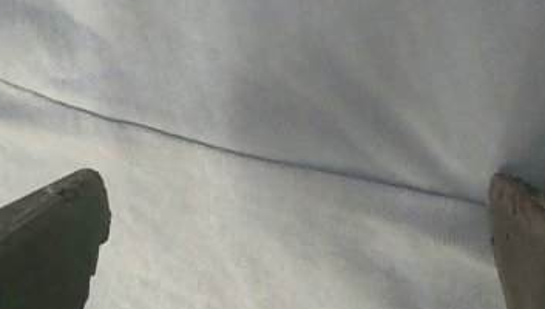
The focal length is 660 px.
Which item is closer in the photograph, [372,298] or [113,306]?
[372,298]

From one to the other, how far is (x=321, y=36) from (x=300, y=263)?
0.070 metres

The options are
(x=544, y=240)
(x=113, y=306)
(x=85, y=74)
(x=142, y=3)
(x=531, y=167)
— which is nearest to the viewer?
(x=544, y=240)

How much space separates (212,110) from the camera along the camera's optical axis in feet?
0.570

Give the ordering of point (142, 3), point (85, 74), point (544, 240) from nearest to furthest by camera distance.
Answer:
point (544, 240) → point (142, 3) → point (85, 74)

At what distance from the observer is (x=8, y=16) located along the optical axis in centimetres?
18.8

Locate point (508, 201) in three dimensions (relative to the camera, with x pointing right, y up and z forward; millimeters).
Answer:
(50, -10, 136)

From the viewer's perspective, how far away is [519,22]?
5.01 inches

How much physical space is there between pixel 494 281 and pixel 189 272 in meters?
0.094

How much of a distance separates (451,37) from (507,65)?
0.013 metres

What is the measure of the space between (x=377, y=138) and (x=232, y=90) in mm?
39

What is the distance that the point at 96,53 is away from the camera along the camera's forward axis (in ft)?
0.594

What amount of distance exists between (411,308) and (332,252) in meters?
0.026

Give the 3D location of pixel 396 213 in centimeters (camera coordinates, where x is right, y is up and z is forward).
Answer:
(3.1, -1.5, 16.5)

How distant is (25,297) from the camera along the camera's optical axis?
0.113 m

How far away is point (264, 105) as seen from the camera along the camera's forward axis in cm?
16.6

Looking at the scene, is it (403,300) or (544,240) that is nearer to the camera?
(544,240)

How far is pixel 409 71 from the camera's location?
0.144m

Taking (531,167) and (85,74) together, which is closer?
(531,167)

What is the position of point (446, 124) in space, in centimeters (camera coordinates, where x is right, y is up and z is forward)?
(3.9, 0.7, 14.6)

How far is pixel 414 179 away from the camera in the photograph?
158 millimetres

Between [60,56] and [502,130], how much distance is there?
12.0 cm

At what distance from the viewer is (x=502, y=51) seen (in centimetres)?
13.2
